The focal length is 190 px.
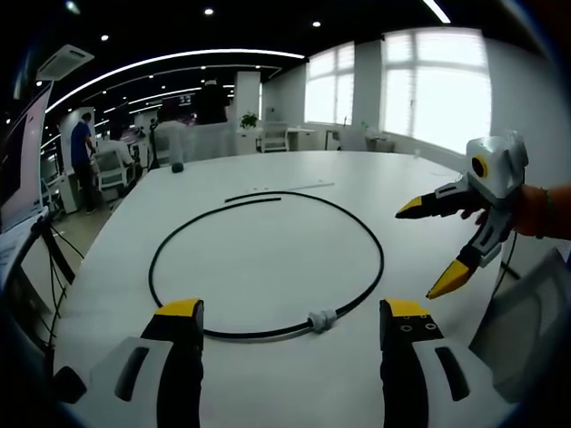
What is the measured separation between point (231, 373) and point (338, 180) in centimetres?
66.3

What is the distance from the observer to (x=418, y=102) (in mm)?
1910

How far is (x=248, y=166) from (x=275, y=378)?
2.692 ft

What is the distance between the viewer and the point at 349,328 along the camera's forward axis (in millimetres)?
192

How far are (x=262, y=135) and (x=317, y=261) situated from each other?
3.39 meters

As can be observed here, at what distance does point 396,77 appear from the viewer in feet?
6.88

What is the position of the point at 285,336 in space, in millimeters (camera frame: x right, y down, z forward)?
(-1, 140, 187)

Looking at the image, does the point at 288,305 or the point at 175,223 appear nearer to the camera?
the point at 288,305

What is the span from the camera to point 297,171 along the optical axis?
30.51 inches

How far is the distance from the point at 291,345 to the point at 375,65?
383.1 cm

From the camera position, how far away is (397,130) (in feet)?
7.99

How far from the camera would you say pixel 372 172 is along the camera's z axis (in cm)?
82.8

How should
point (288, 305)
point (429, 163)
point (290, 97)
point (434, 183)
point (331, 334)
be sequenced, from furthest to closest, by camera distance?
point (290, 97)
point (429, 163)
point (434, 183)
point (288, 305)
point (331, 334)

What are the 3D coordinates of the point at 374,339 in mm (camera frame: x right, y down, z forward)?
(104, 149, 173)

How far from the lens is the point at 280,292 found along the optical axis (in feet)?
0.81

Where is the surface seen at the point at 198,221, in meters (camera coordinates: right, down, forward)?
(-0.199, 0.017, 0.407)

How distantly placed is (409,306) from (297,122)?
5.85 meters

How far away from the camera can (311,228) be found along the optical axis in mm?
396

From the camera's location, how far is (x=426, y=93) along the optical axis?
1.73 metres

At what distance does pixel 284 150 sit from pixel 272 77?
4710 mm

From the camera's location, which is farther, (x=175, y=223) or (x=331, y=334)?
(x=175, y=223)

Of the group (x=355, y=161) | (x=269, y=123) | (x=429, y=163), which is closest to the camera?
(x=355, y=161)

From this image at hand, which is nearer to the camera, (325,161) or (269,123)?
(325,161)
